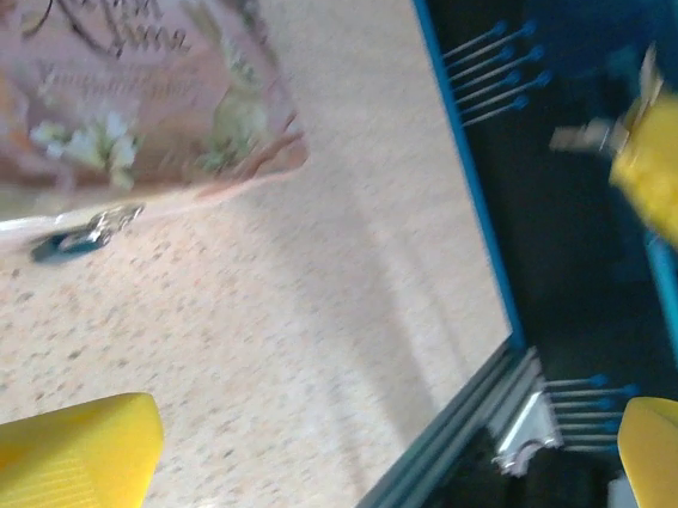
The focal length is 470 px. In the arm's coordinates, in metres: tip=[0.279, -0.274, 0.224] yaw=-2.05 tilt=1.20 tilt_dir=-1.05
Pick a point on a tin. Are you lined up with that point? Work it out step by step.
Tin: at (132, 95)
Spot straight below the gripper: (14, 437)
Error right in the picture: about -0.022 m (as if seen from straight overhead; perspective puts the point's pixel right of the landing spot)
Error up in the picture: about 0.136 m
Picture right, in the arm's axes = (cos(yaw), sin(yaw)) = (cos(-2.05), sin(-2.05)) = (-0.461, -0.887)
Picture up, in the arm's axes = (-sin(yaw), cos(yaw)) = (0.887, -0.461)
Move = error right * picture right + error up * picture up = -0.022 * (-0.461, -0.887) + 0.136 * (0.887, -0.461) = (0.131, -0.043) m
New position = tip + move = (0.279, -0.274) + (0.131, -0.043) = (0.410, -0.317) m
Distance to move = sqrt(0.131^2 + (-0.043)^2) = 0.138 m
Lined up (within 0.02 m)? 0.138 >= 0.02, so no
